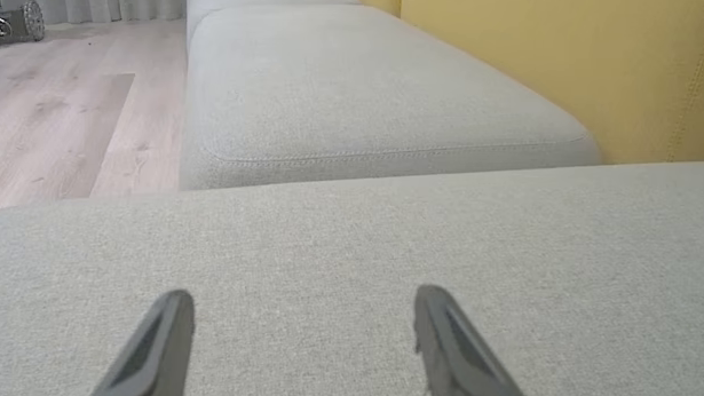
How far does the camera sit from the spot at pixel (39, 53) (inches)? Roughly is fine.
106 in
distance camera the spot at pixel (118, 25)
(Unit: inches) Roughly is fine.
132 in
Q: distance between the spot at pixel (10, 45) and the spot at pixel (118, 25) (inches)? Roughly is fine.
26 in
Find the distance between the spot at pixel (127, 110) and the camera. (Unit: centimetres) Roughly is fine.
190 cm
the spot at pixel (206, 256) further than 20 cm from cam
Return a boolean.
true
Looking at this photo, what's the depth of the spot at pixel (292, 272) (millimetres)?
373 mm
